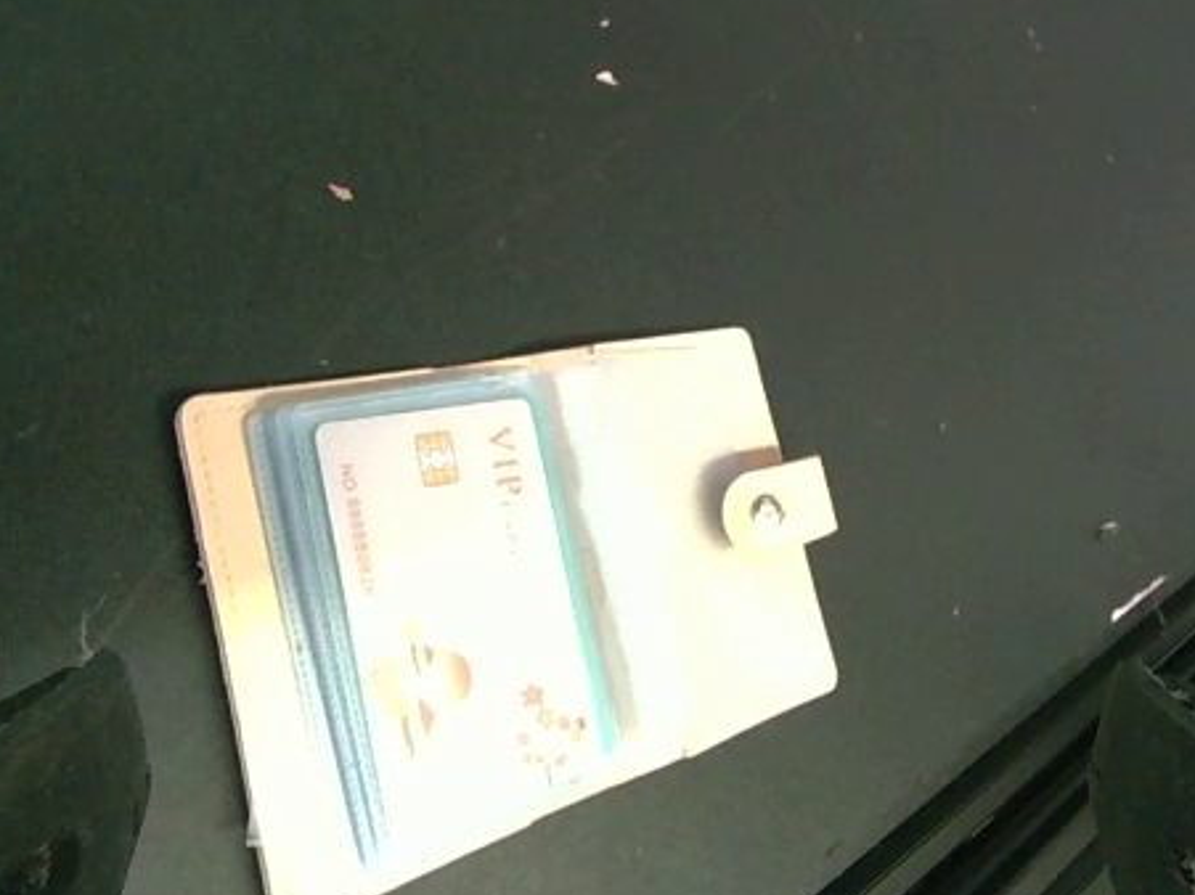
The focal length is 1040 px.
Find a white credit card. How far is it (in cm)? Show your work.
Position in the image: (486, 716)
Opposite edges: (429, 412), (503, 813)
Size in pixels = √((503 - 429)² + (813 - 412)²) = 408 px
Physical size ≈ 8.6 cm
Depth = focal length × physical size / size in pixels = 1040 × 8.6 / 408 = 21.9 cm
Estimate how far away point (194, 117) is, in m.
0.224
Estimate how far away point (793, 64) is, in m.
0.346
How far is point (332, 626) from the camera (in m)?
0.204
